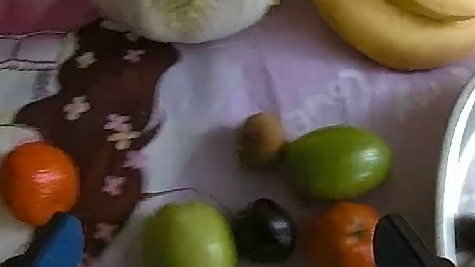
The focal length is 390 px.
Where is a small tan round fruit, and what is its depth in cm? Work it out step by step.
Pixel: (260, 134)
Edge pixels: (261, 113), (261, 168)
Size in the image = 168 − 113 = 55 px
Actual size ≈ 2.7 cm
Depth = focal length × actual size / size in the image = 390 × 2.7 / 55 = 19.1 cm
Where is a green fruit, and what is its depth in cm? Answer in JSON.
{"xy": [190, 257], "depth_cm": 14.8}
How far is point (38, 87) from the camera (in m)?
0.207
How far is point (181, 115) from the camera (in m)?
0.205
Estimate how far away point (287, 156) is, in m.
0.180
